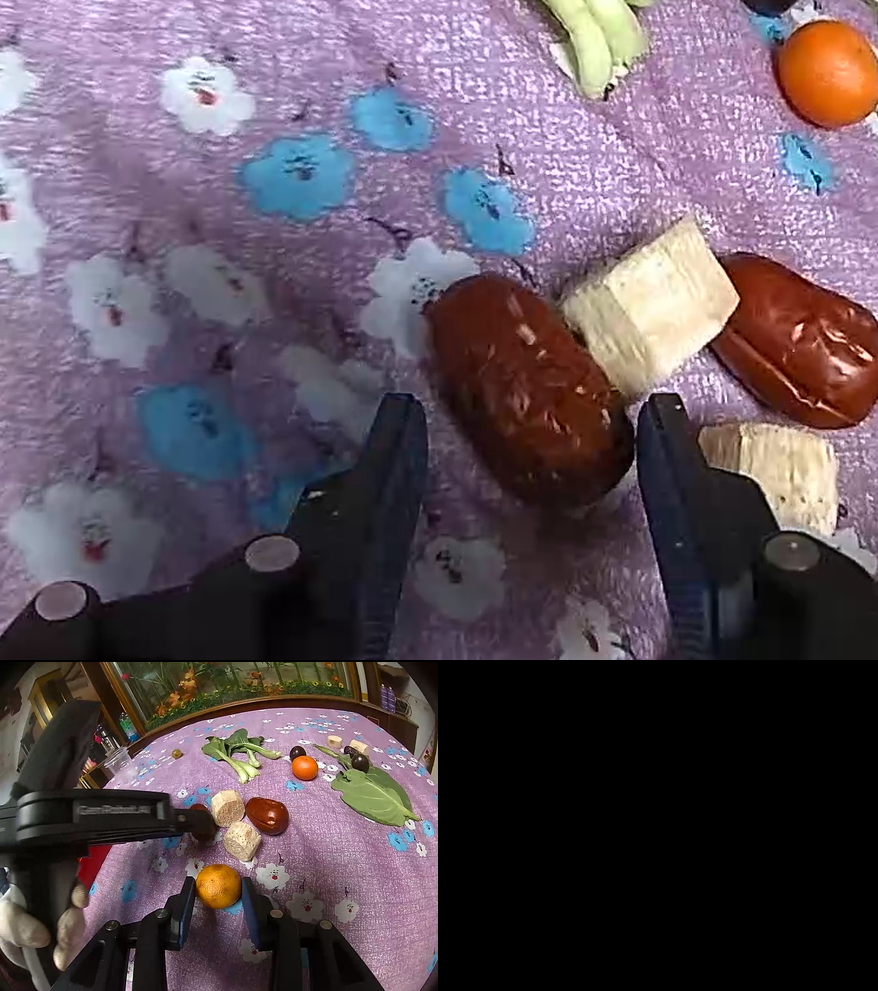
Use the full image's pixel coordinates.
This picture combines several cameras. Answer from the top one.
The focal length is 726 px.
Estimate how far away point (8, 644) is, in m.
0.052
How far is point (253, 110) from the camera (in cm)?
14.4
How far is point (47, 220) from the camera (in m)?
0.117
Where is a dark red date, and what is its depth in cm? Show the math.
Pixel: (524, 389)
Endpoints: (447, 288), (601, 496)
Apparent size = √((601 - 447)² + (496 - 288)²) = 259 px
Physical size ≈ 4.7 cm
Distance = focal length · physical size / apparent size = 726 · 4.7 / 259 = 13.2 cm
